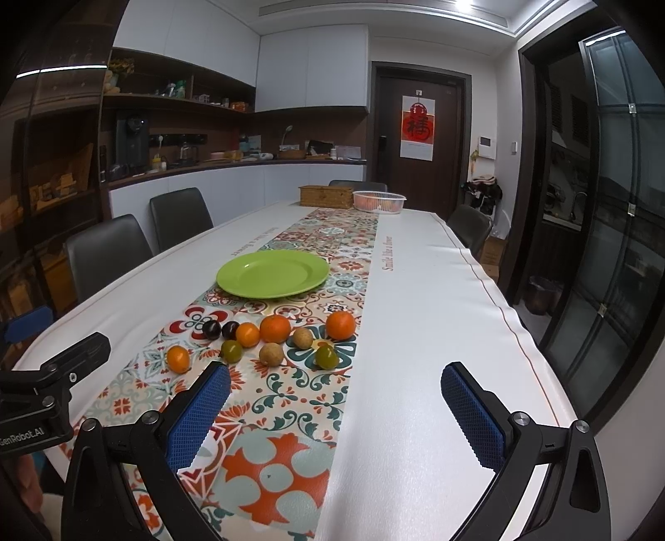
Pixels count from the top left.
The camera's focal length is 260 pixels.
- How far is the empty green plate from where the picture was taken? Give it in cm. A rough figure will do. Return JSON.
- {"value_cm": 50}
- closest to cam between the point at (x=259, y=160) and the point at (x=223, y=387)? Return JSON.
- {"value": "point at (x=223, y=387)"}
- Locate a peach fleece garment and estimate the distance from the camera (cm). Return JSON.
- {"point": null, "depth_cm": null}
